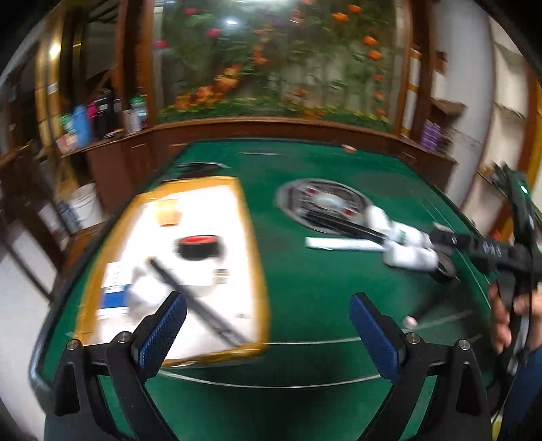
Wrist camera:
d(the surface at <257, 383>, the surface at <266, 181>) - 0.372 meters
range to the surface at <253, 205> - 0.356 meters
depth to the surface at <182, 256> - 0.223 meters
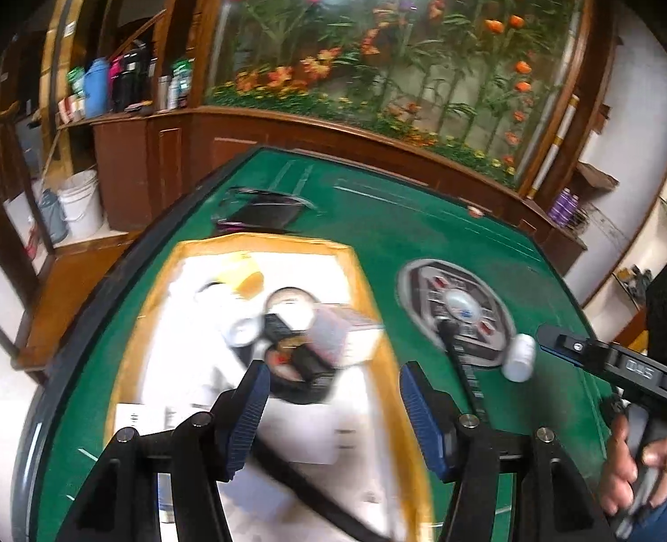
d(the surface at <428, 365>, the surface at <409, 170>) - 1.157 meters
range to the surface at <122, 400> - 0.122 meters
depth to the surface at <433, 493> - 0.150 meters
